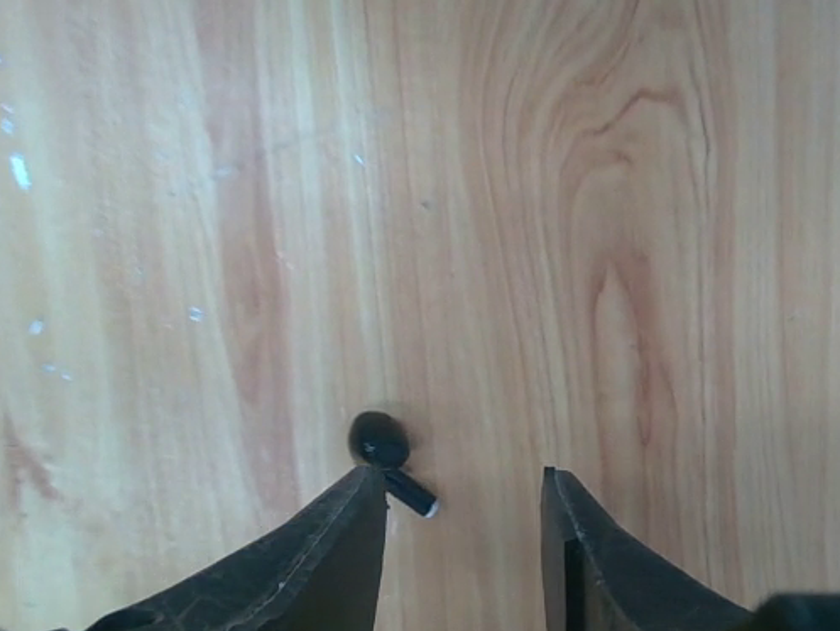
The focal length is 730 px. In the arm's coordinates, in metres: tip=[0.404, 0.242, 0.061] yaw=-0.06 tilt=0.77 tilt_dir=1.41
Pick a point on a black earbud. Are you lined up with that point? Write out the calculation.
Black earbud: at (379, 444)
Going straight down, the gripper lands at: (448, 453)
Offset right in the picture ≈ -0.017 m
Offset up in the picture ≈ 0.004 m
Picture right, in the arm's axes = (cos(yaw), sin(yaw)) = (cos(-0.06), sin(-0.06)) = (0.998, -0.060)
Picture up, in the arm's axes = (-sin(yaw), cos(yaw)) = (0.060, 0.998)
Move = offset right × picture right + offset up × picture up = -0.017 × (0.998, -0.060) + 0.004 × (0.060, 0.998) = (-0.017, 0.005) m
Goal = tip + move = (0.404, 0.242) + (-0.017, 0.005) = (0.387, 0.247) m
Length of the move = √((-0.017)² + 0.005²) = 0.018 m
Lined up (within 0.02 m)? 0.018 < 0.02, so yes
